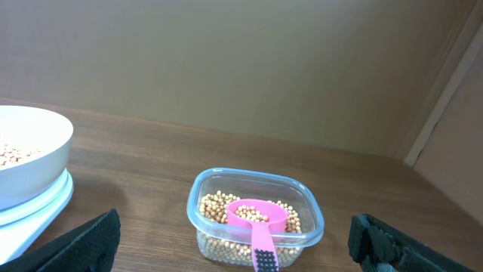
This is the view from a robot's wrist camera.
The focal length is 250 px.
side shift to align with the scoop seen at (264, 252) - 21 millimetres to the right.
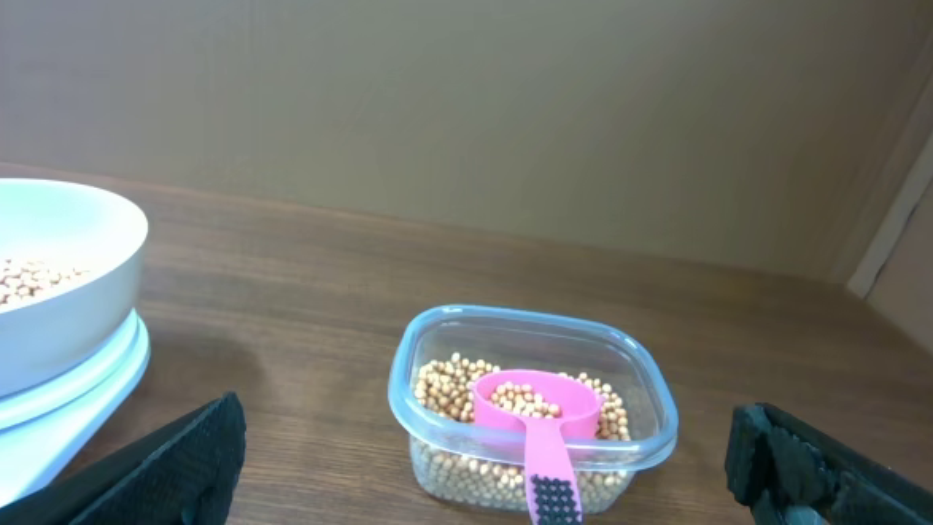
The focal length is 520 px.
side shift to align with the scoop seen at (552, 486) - 23 millimetres to the right.
